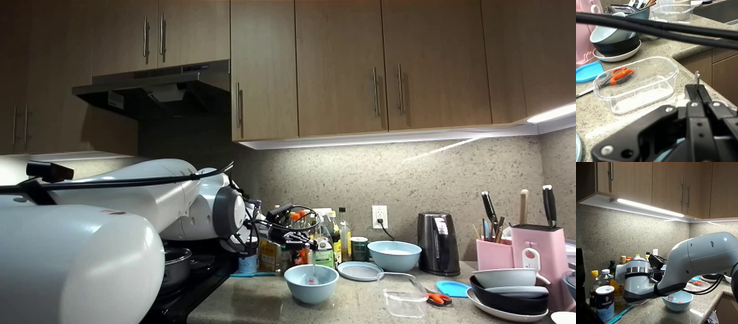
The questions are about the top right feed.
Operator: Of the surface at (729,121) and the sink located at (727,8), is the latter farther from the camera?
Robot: yep
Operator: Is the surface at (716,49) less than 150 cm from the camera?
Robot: yep
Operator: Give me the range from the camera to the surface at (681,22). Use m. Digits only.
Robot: 0.889
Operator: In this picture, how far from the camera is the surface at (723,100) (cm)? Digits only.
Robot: 39.7
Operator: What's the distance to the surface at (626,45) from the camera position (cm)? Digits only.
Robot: 61.4
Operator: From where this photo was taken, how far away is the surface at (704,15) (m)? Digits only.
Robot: 1.161
